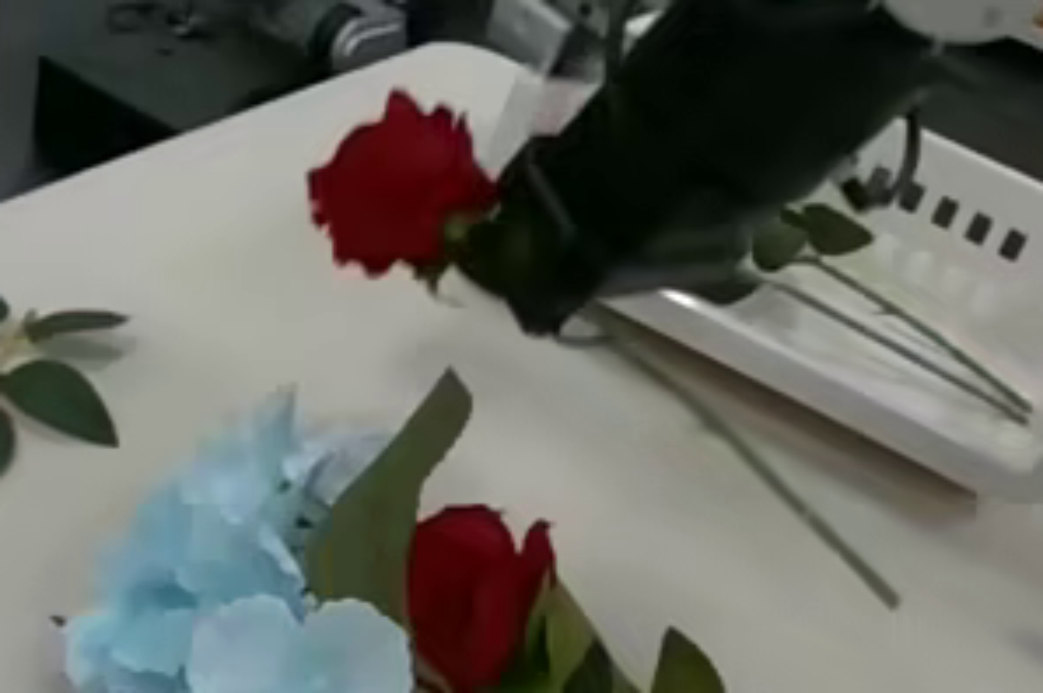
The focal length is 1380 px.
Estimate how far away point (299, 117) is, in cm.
90.4
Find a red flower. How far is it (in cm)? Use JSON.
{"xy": [407, 180], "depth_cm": 53.6}
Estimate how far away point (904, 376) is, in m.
0.850
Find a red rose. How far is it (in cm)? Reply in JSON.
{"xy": [470, 593], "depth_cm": 46.9}
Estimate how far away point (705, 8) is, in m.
0.461
